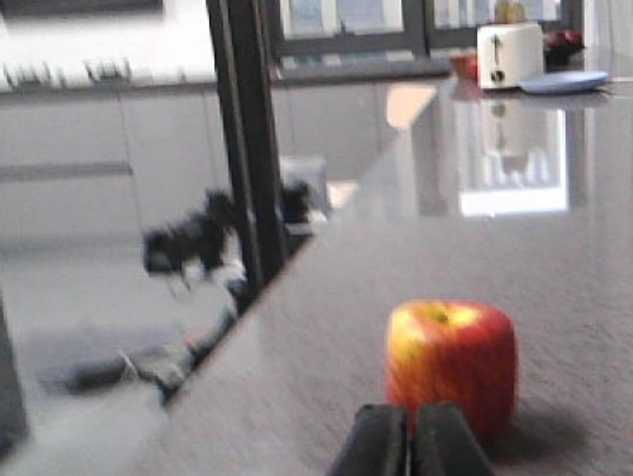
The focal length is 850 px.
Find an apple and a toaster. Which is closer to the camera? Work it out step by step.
Apple: at (450, 360), depth ≈ 39.0 cm
Toaster: at (511, 54), depth ≈ 224.6 cm
Depths: 39.0 < 224.6
Closer to the camera: apple
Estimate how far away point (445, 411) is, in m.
0.12
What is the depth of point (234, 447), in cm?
43.9
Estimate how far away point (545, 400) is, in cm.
46.2
